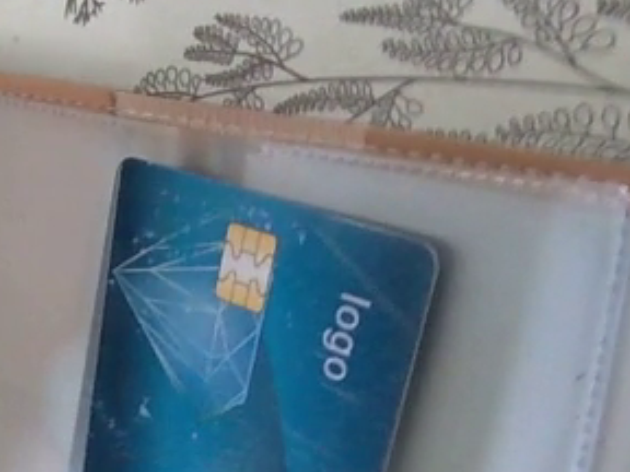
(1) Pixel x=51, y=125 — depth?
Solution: Looks like 5.9 inches.
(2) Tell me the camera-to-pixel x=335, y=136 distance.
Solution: 4.9 inches, roughly.
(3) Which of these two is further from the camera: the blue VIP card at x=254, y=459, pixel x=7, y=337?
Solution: I think pixel x=7, y=337.
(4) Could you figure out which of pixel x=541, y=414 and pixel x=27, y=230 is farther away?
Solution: Pixel x=27, y=230.
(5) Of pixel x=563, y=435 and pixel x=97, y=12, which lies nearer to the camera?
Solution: Pixel x=563, y=435 is closer.
